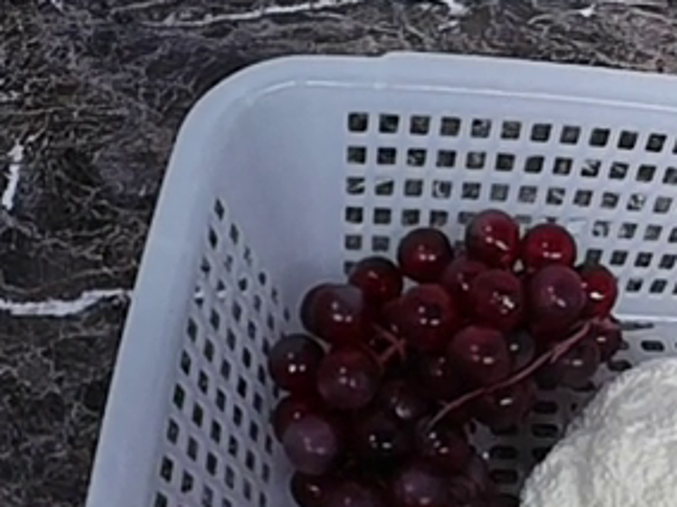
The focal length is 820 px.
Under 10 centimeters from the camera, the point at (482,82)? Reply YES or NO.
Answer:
NO
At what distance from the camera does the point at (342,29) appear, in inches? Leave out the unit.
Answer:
16.6
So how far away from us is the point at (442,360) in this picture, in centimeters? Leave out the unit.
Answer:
26.2
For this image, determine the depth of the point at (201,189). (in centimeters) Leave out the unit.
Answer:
24.1
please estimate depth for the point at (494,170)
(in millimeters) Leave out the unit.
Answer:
283
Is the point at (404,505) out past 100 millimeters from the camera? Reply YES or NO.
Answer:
YES
